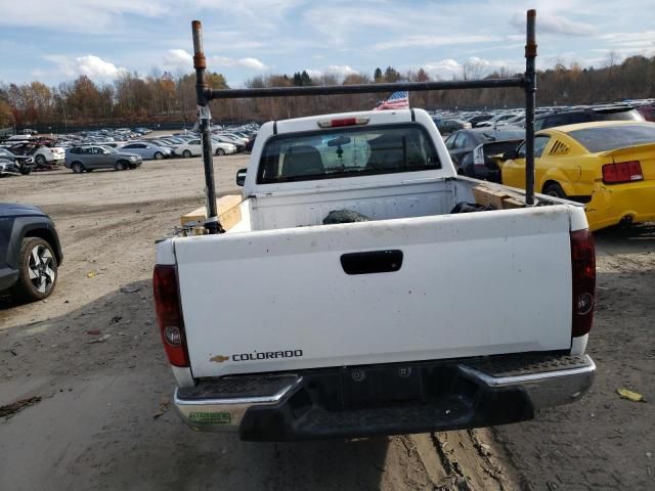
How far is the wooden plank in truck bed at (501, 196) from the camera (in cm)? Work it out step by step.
Opposite edges: (472, 189), (525, 204)
Actual span ≈ 36.3 cm
Span in the image = sqrt((525 - 472)^2 + (204 - 189)^2) = 55 px
Focal length ≈ 550 px
Depth = focal length * actual span / span in the image = 550 * 36.3 / 55 = 363.0 cm
